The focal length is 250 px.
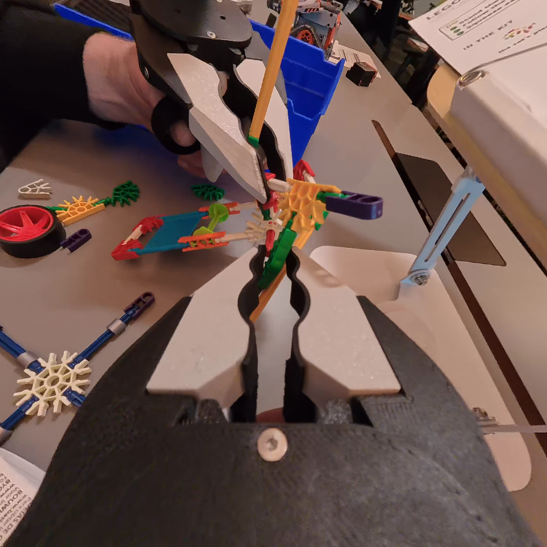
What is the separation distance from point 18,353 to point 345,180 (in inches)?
15.77

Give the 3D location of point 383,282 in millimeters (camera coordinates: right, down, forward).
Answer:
(123, 10, 278)

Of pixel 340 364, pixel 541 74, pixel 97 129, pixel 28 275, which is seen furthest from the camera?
pixel 97 129

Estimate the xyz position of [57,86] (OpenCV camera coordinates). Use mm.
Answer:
(-198, -172, 231)

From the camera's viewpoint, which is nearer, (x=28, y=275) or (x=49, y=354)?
(x=49, y=354)

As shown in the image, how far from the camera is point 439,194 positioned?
1.387 ft

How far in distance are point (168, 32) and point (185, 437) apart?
0.683 ft

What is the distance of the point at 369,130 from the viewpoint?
19.72 inches

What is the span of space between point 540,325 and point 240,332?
1.336ft

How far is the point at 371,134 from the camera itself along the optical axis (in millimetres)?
491

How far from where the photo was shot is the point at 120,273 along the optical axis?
21.8cm

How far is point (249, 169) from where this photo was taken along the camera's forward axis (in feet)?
0.474

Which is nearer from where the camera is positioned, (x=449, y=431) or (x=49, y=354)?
(x=449, y=431)

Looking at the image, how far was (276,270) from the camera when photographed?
127 mm

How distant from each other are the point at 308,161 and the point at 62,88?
0.293 meters

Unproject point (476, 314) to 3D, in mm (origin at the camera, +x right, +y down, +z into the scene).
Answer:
(236, 47, 289)

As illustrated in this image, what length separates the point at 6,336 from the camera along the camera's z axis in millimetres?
170

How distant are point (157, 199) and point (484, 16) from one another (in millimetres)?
319

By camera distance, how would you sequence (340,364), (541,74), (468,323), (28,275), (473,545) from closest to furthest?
(473,545)
(340,364)
(541,74)
(28,275)
(468,323)

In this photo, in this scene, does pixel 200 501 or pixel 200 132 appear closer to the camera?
pixel 200 501

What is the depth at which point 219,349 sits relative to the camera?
0.242 feet

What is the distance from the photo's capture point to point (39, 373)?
0.530ft

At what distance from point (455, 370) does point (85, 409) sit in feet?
0.935
